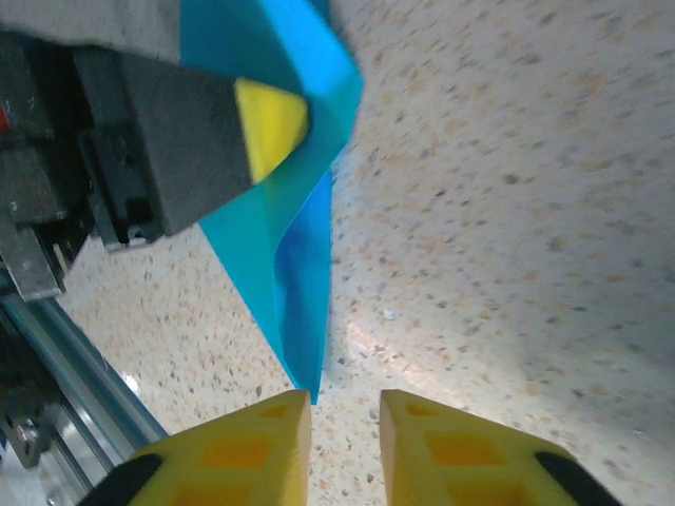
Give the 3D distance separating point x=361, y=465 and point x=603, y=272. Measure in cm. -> I get 11.0 centimeters.
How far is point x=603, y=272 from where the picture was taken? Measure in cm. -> Depth: 11.6 centimeters.
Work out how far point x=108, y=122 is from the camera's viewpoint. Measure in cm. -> The camera is 12.6 centimeters from point x=108, y=122.
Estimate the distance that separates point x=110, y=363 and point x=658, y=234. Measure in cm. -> ~28.1 centimeters
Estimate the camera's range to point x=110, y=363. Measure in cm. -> 25.6 centimeters, roughly.
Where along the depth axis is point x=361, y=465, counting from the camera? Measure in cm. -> Approximately 15.9 centimeters.
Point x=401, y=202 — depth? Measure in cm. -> Close to 15.0 centimeters.
